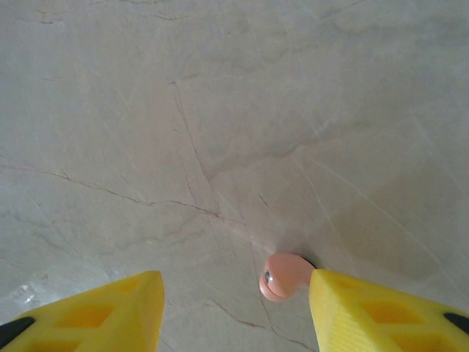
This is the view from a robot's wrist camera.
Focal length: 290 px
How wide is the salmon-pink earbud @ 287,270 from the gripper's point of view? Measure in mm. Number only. 15
